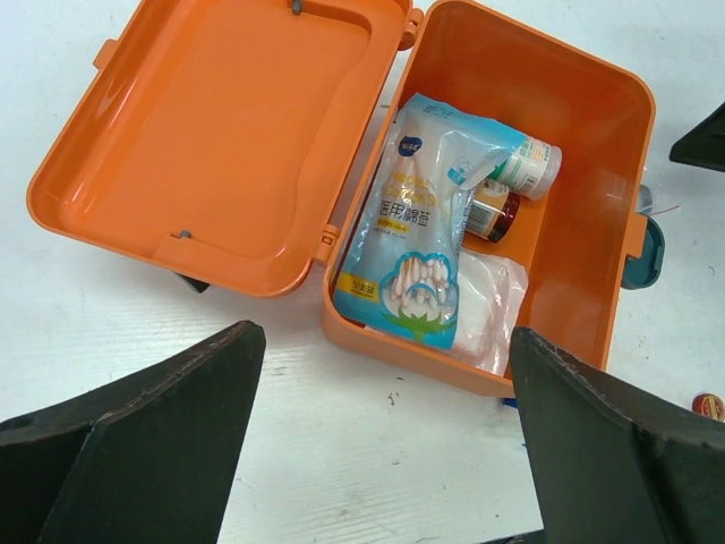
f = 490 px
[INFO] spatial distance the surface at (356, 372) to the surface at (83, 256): 20.6 cm
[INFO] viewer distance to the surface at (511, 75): 33.7 cm
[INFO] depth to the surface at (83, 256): 35.3 cm
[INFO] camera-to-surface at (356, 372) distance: 35.7 cm
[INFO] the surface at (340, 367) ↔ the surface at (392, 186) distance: 13.5 cm
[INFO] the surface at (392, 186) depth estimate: 34.7 cm
